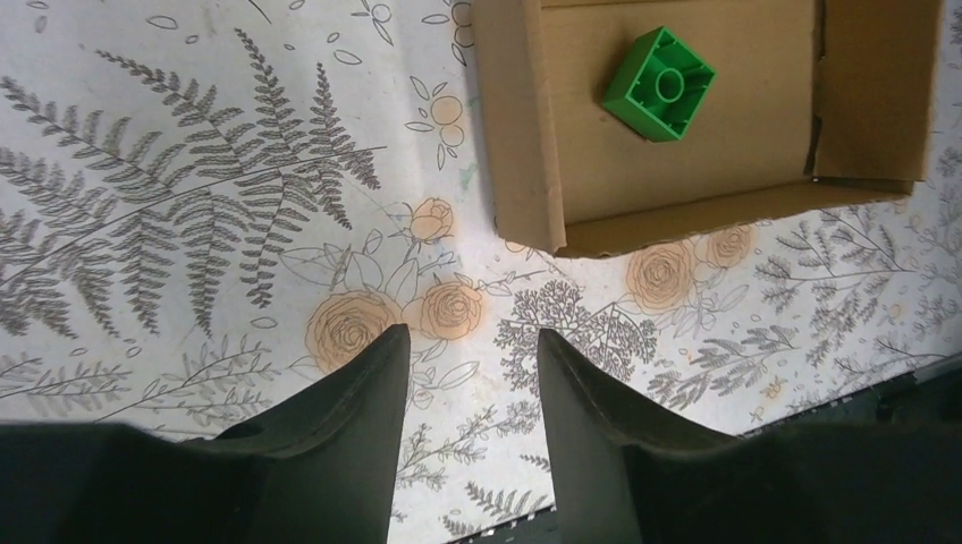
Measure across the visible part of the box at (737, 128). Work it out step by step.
Actual size ≈ 18.5 cm
Opposite edges: (484, 128), (928, 128)
Apparent size = 928 - 484 = 444 px
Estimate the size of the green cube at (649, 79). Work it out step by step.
Actual size ≈ 3.6 cm
Opposite edges: (622, 63), (698, 108)
Apparent size = √((698 - 622)² + (108 - 63)²) = 88 px
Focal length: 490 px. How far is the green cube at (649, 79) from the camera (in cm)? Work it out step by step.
Depth = focal length · actual size / apparent size = 490 · 3.6 / 88 = 20.0 cm
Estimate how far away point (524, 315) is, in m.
0.222
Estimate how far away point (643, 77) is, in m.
0.197
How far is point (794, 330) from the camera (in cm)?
27.3
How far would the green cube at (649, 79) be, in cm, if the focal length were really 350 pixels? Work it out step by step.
Depth = focal length · actual size / apparent size = 350 · 3.6 / 88 = 14.3 cm
